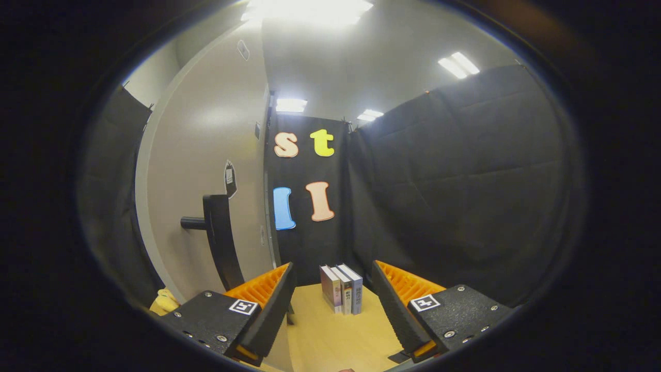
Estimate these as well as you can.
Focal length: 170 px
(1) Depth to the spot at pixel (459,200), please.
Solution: ~62.7 centimeters.
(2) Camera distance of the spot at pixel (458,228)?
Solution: ~62.1 centimeters.
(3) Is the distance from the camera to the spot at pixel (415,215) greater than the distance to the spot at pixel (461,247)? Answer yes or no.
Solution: Yes.
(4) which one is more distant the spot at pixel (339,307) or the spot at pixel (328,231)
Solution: The spot at pixel (328,231).
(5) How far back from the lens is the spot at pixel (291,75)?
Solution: ~173.2 centimeters.
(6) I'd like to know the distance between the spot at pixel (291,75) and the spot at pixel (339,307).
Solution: ~272.7 centimeters.
